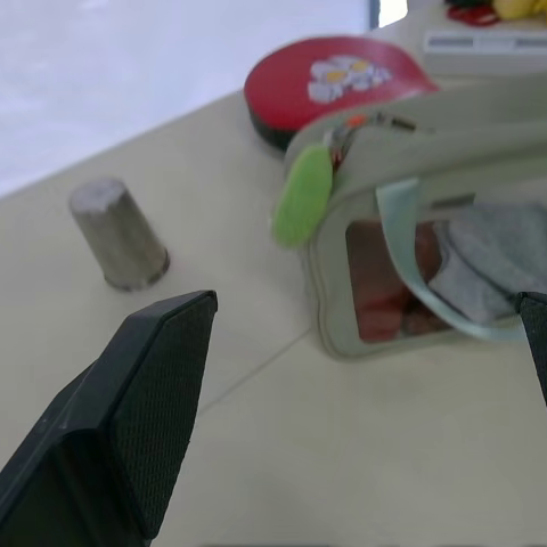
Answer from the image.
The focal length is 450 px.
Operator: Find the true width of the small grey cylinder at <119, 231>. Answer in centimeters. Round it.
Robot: 5 centimeters wide.
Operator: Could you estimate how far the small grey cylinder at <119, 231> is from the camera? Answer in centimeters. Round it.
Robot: Roughly 37 centimeters from the viewpoint.
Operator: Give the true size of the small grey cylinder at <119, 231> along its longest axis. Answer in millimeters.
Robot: 100 millimeters end to end.
